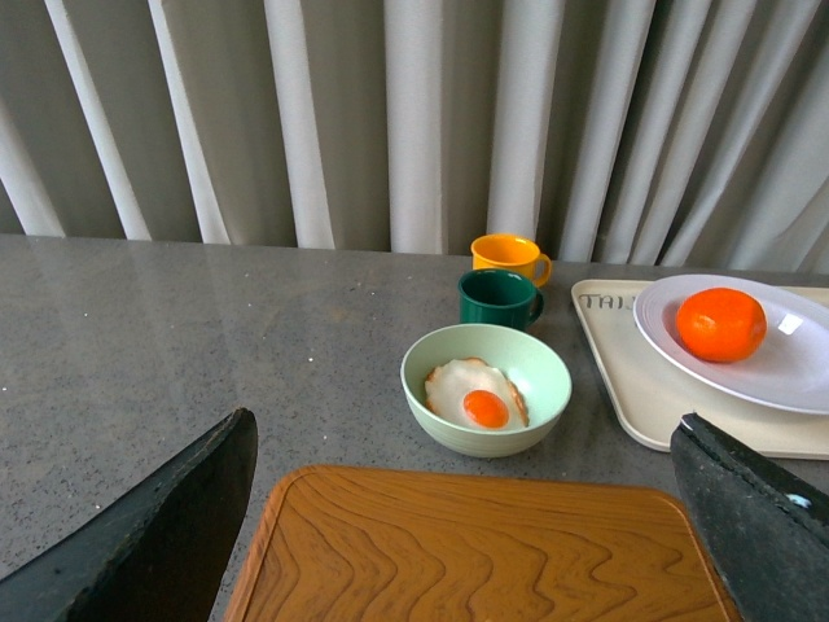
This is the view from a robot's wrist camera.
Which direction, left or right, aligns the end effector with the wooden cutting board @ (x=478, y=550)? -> Right.
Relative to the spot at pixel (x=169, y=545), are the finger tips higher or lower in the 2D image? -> Higher.
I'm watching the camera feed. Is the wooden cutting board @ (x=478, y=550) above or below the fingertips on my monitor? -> Below.
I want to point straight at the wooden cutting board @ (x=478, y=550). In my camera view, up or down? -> Down.
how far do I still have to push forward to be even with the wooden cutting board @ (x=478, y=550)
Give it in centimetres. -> About 12.6 cm.
